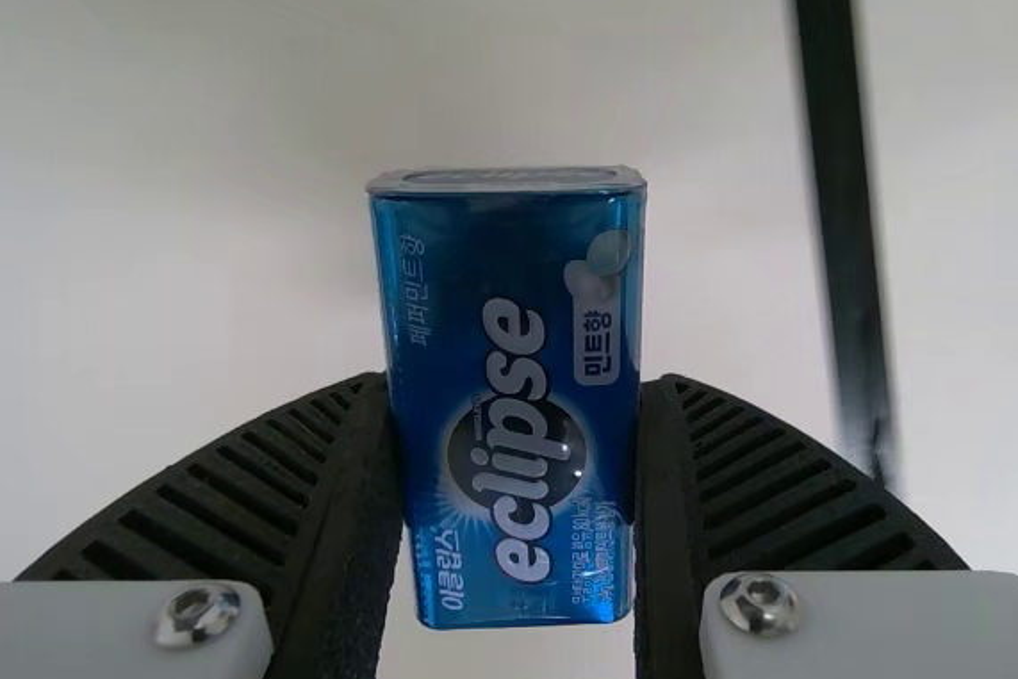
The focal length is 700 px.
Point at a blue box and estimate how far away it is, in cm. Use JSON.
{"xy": [509, 264], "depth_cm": 9.5}
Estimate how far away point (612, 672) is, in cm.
22.8
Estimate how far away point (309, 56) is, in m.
0.18
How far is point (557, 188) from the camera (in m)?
0.09
